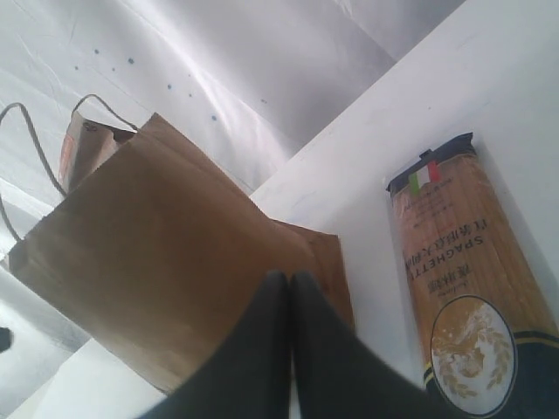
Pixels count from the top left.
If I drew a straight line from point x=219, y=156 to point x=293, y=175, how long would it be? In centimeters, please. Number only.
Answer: 20.9
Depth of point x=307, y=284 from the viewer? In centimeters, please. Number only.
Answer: 10.5
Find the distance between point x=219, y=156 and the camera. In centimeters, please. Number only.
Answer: 92.7
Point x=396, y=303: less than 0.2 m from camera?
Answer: no
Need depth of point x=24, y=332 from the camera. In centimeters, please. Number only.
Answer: 134.3
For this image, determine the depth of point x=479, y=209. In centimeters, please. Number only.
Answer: 35.9
